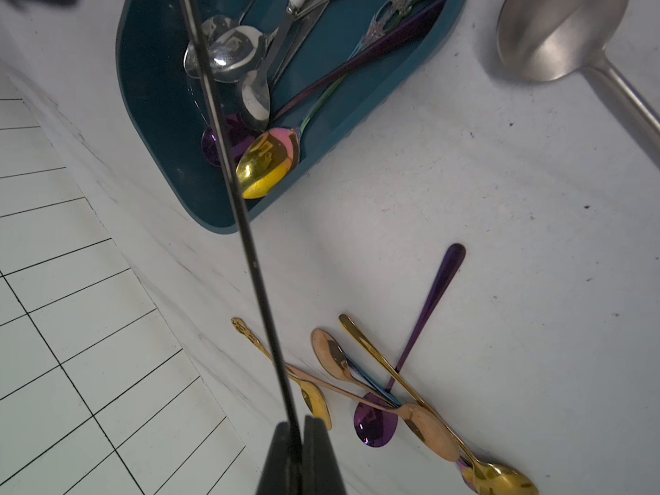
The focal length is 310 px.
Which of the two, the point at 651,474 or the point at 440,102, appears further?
the point at 651,474

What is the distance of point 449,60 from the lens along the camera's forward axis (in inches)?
7.25

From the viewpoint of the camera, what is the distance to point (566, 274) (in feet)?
0.650

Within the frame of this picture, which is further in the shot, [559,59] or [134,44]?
[134,44]

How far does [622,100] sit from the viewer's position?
0.162 metres

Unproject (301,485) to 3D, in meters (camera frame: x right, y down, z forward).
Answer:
(-0.006, 0.048, 0.067)

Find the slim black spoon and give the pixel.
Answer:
(248,258)

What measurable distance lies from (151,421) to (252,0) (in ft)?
1.540

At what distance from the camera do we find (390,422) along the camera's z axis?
29.3 cm

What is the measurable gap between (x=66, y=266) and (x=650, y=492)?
0.623m

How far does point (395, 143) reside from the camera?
21.3 cm

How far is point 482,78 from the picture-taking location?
181 mm

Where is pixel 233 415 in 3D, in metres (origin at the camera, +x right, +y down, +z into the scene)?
(-0.145, 0.237, 0.455)

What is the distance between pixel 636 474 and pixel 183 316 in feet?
1.493

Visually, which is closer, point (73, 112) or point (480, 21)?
point (480, 21)

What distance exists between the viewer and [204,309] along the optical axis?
393 mm

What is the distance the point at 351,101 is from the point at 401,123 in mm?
36

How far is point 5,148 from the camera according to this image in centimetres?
41.4
